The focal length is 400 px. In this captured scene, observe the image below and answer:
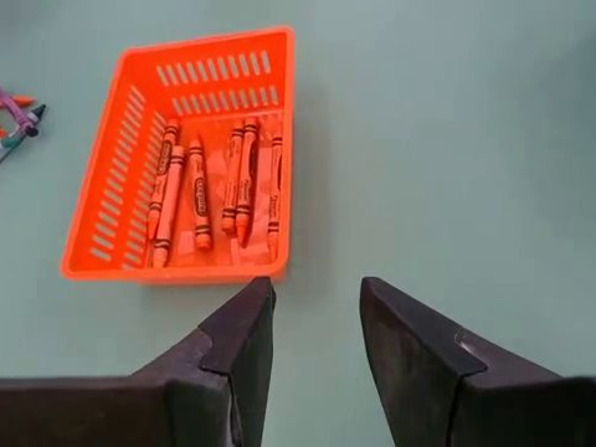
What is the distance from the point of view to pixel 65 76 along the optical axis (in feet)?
1.16

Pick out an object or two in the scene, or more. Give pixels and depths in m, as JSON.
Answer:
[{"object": "orange tray", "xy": [116, 163], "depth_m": 0.239}]

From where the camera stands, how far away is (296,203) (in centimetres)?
26.0

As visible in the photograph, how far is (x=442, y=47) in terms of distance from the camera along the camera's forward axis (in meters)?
0.30

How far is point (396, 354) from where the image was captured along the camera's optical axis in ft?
0.27

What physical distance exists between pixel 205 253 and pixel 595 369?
213 millimetres

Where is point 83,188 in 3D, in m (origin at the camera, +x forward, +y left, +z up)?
(0.217, 0.119, 0.020)

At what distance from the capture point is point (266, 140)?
0.28m

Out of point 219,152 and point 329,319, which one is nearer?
point 329,319

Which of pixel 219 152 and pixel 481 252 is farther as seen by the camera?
pixel 219 152

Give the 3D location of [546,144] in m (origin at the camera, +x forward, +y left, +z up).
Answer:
(0.253, -0.153, 0.048)

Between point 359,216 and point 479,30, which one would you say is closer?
point 359,216

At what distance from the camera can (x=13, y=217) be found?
290 millimetres

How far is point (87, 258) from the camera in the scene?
0.682 feet

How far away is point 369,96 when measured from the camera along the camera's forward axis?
29.1cm

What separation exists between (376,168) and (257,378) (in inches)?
8.04

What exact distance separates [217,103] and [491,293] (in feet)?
0.71

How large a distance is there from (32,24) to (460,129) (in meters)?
0.43
